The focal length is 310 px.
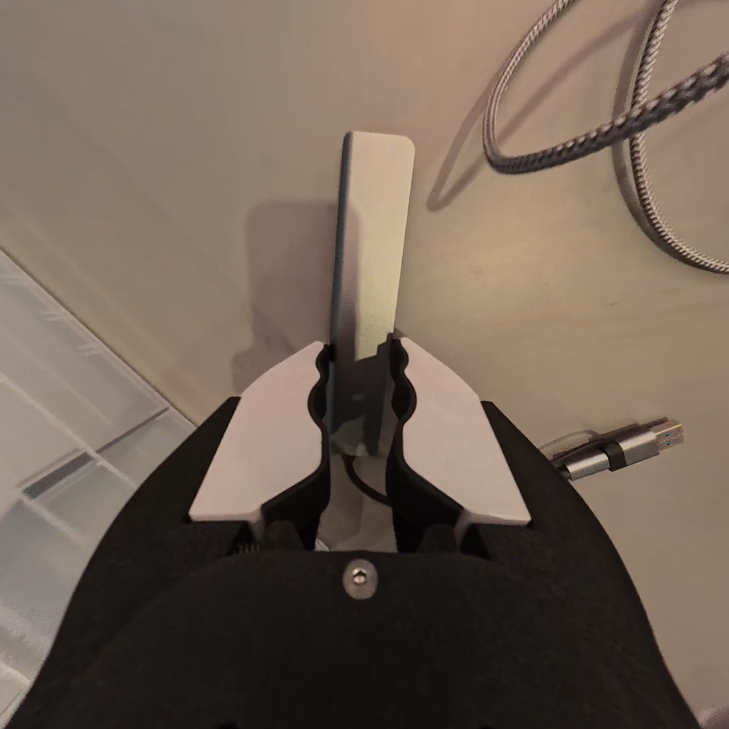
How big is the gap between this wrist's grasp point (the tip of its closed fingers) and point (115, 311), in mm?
131

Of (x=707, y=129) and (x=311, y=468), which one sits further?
(x=707, y=129)

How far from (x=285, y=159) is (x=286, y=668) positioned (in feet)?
0.511

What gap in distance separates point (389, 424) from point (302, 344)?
0.062m

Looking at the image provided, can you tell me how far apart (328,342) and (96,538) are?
11.5 cm

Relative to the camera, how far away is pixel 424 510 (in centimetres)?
6.9

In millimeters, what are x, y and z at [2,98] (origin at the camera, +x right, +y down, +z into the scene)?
(-157, -115, 132)

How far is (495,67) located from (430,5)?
3.1 cm

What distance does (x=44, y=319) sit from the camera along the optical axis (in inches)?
5.88

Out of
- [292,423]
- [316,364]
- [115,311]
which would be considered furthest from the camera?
[115,311]

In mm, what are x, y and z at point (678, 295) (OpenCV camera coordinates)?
(132, -29, 129)

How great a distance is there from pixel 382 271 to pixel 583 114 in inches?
3.64

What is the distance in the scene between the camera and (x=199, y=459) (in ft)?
0.240

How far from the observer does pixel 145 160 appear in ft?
0.440

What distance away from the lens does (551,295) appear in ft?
0.443

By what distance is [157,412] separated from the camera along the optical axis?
164 mm

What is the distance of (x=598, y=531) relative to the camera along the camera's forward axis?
60 millimetres

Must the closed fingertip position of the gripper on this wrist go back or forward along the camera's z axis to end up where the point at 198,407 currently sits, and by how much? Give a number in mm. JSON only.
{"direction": "forward", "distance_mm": 29}

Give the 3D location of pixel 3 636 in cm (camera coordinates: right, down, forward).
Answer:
(-9.5, 7.1, 8.0)

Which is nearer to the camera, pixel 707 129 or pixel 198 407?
pixel 707 129

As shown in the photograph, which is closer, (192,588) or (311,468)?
(192,588)

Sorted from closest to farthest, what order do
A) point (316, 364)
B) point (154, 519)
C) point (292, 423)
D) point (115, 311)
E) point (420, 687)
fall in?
point (420, 687) → point (154, 519) → point (292, 423) → point (316, 364) → point (115, 311)

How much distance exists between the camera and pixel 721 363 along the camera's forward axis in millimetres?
136

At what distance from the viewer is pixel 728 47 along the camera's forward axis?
10.3 cm

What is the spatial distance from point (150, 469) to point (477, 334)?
0.535 ft

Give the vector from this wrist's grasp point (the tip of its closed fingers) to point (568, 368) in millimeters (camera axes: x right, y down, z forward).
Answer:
(97, 10, 1)

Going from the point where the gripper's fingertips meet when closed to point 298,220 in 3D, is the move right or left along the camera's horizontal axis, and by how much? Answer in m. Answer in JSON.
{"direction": "left", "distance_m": 0.028}
